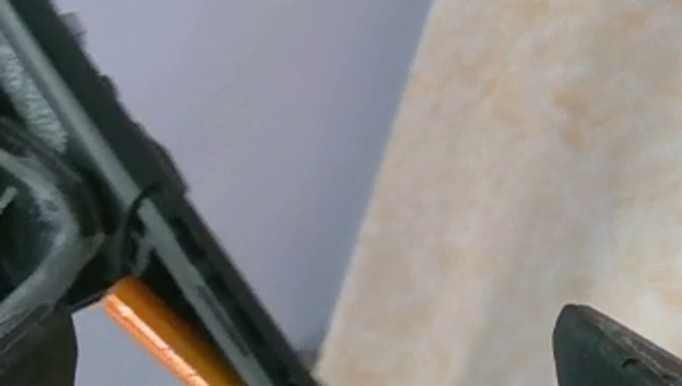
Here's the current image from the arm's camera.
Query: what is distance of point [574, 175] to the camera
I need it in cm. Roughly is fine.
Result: ~50 cm.
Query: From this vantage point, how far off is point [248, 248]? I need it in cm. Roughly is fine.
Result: ~74 cm.
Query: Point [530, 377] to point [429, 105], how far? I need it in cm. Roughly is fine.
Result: ~24 cm.
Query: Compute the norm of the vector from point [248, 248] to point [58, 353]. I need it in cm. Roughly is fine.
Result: ~61 cm.
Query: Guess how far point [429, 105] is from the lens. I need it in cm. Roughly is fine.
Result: ~65 cm.
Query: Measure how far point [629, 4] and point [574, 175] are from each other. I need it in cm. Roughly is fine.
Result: ~10 cm.
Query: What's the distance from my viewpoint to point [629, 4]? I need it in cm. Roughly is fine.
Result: ~49 cm.
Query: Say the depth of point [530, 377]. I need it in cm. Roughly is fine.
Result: ~49 cm.
